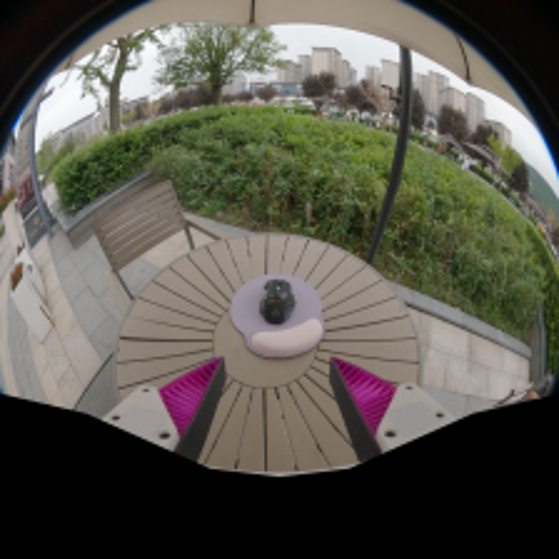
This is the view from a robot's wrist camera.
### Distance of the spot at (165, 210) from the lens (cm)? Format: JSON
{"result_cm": 99.1}

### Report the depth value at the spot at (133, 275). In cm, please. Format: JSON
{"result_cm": 165.1}

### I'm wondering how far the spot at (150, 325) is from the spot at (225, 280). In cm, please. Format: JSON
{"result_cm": 25.1}

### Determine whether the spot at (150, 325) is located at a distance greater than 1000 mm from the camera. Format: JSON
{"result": false}

